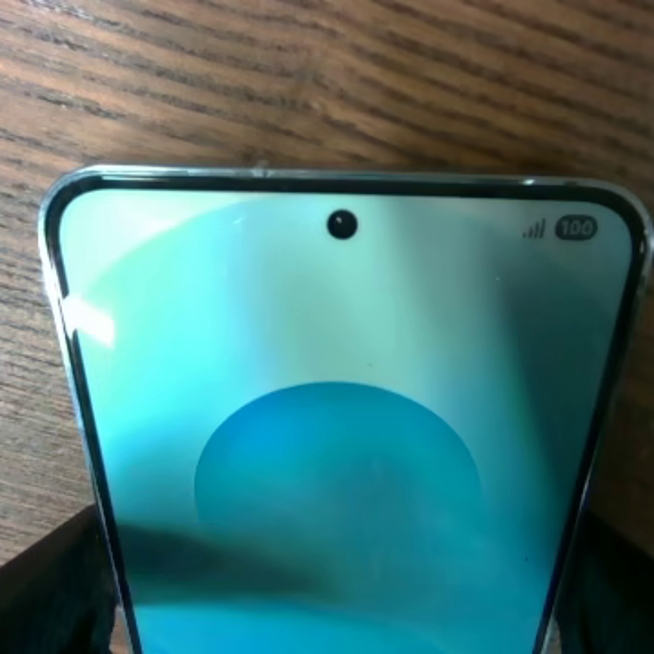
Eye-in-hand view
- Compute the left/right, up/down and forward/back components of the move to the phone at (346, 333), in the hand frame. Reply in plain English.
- The end effector reaches the phone at (346, 333) with its fingertips after moving 1mm right, 41mm up and 8mm back.
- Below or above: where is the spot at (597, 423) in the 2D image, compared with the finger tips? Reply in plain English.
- The spot at (597, 423) appears above the finger tips in the 2D image.
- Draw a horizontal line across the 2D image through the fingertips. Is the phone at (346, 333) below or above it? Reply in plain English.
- The phone at (346, 333) appears above the fingertips in the 2D image.
